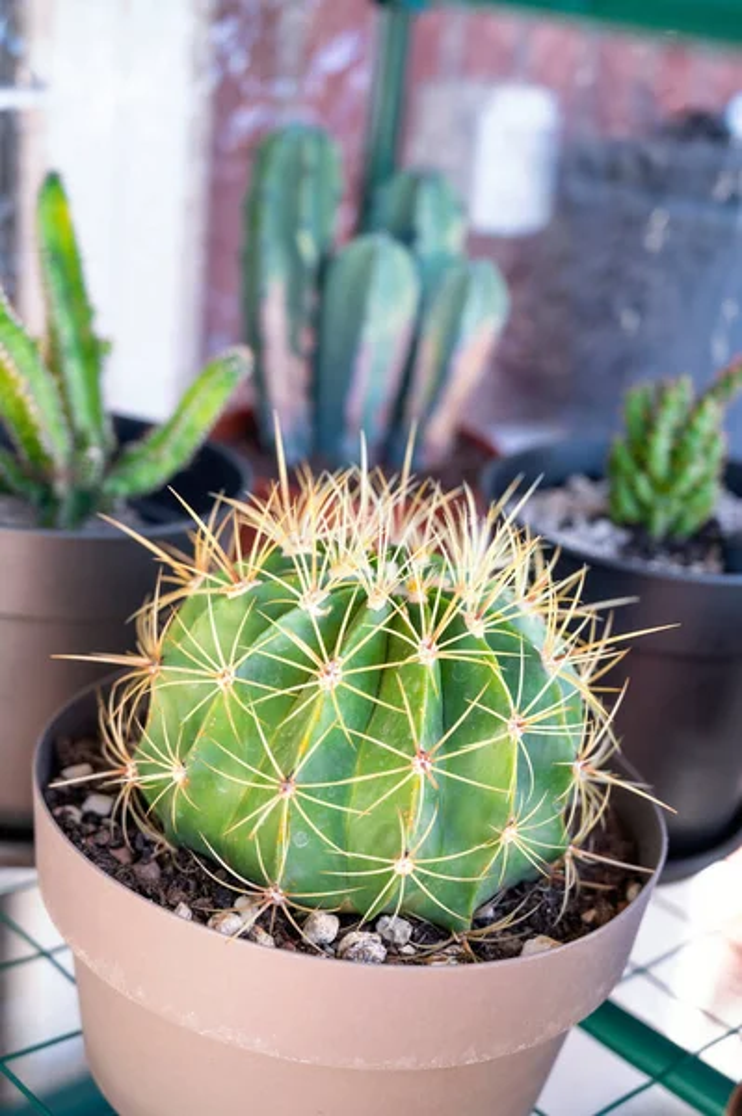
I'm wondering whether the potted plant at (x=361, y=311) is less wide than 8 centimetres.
No.
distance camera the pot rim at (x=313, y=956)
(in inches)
~16.2 inches.
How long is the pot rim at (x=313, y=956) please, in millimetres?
~117 millimetres.
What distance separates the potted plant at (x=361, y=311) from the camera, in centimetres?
~78.7 centimetres.
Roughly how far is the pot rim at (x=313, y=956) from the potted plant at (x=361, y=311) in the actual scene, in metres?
~0.414 metres.
